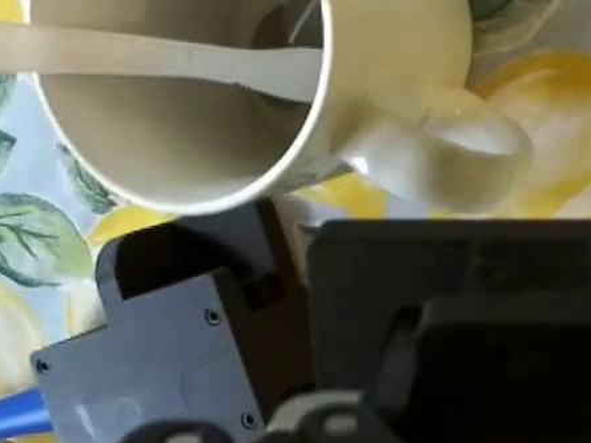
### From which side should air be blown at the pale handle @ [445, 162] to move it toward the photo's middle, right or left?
right

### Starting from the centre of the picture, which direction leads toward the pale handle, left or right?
right

